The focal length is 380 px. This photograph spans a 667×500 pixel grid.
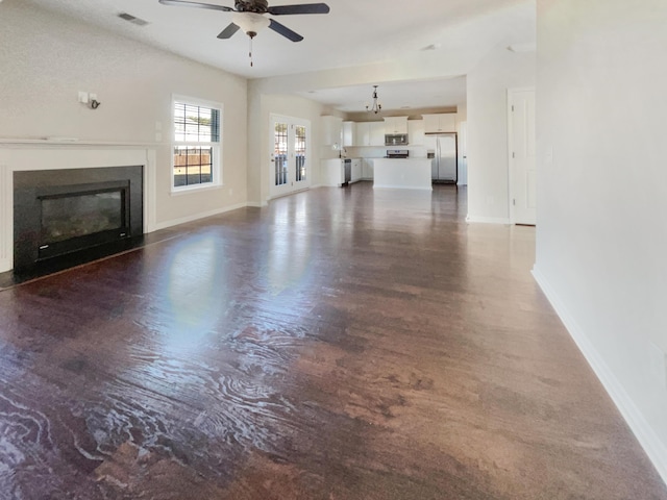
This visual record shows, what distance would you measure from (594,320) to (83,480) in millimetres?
2324

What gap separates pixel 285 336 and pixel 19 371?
1331 millimetres

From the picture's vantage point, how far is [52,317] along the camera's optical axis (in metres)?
2.55

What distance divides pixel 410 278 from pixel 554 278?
1109 millimetres

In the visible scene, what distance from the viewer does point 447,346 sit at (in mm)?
2162

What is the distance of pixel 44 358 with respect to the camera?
6.59 feet

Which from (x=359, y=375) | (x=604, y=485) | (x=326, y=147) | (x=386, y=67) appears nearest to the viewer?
(x=604, y=485)

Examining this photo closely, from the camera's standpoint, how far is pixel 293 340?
7.37ft

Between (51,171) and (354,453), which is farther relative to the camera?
(51,171)

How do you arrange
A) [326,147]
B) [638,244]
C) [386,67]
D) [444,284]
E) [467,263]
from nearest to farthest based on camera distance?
[638,244] < [444,284] < [467,263] < [386,67] < [326,147]

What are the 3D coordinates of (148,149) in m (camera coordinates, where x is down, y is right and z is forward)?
(-1.38, -2.53, 5.21)

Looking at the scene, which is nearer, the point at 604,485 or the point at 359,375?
the point at 604,485

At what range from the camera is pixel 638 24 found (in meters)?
1.47

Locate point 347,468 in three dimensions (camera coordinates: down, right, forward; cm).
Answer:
(75, 5, 130)

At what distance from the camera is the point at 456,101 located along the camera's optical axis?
38.2 feet

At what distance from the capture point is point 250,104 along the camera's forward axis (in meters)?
7.59

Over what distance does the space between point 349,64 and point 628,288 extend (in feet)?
18.8

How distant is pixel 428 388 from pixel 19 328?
2481mm

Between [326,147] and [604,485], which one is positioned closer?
[604,485]

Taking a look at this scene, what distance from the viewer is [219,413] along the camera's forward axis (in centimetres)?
159

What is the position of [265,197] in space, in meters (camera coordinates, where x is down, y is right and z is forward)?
(-1.11, -1.44, 8.03)

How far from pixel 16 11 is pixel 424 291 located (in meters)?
4.61

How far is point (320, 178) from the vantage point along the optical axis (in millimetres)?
12195
